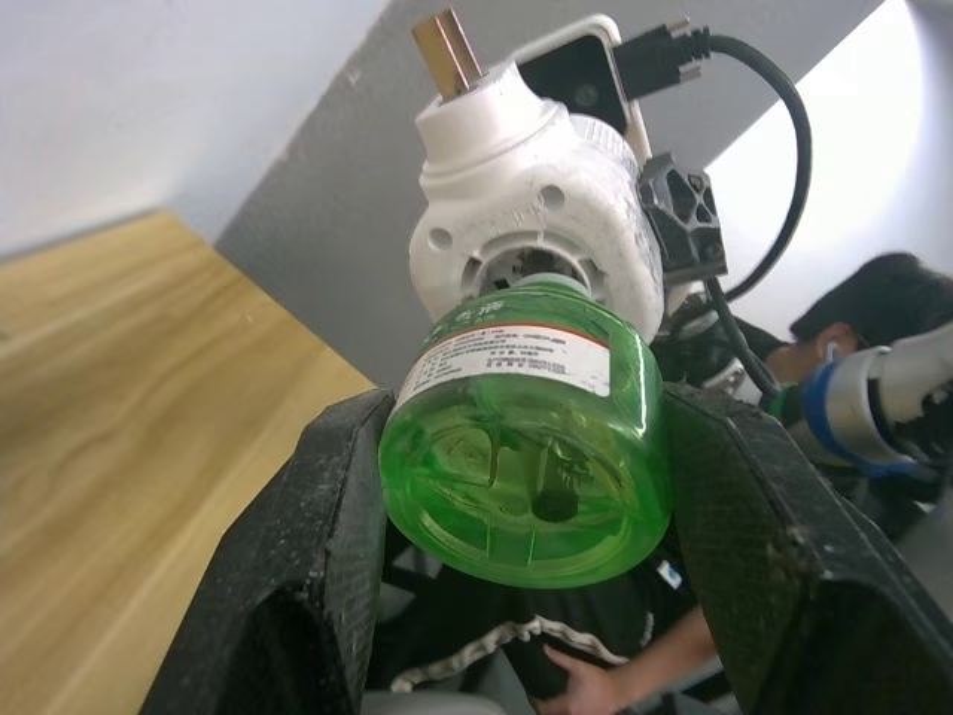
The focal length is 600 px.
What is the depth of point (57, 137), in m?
0.32
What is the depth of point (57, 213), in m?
0.39
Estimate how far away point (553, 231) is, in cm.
13.7
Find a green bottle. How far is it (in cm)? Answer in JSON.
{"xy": [524, 462], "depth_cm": 8.9}
